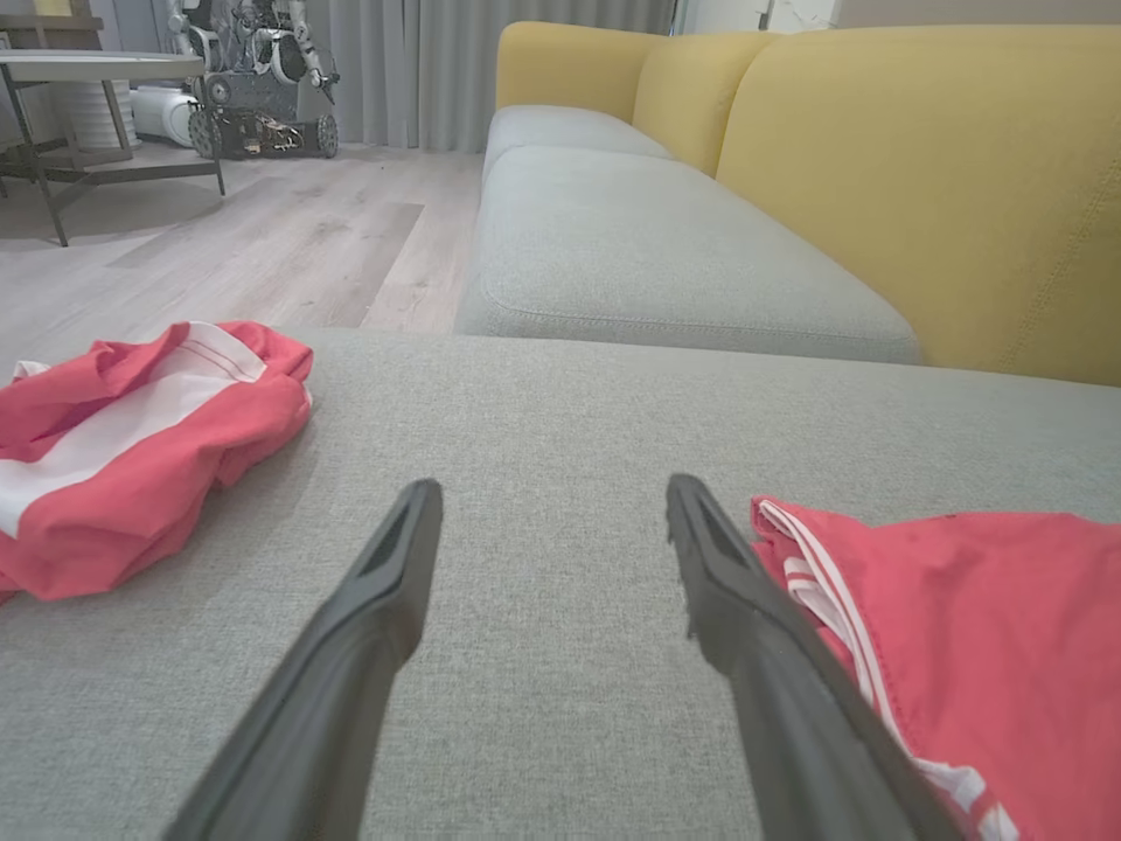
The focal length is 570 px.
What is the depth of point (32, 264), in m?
1.44
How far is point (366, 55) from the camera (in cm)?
311.2
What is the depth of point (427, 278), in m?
1.60
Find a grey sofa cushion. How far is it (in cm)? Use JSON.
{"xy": [626, 255], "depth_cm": 71.1}
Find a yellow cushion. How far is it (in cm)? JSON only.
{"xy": [1036, 173], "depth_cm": 58.7}
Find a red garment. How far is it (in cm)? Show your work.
Position in the image: (86, 453)
Edge pixels: (61, 364), (122, 582)
Apparent span = √((122 − 61)² + (582 − 364)²) = 226 px
Real span ≈ 8.9 cm
Distance = focal length × real span ÷ apparent span = 570 × 8.9 ÷ 226 = 22.4 cm
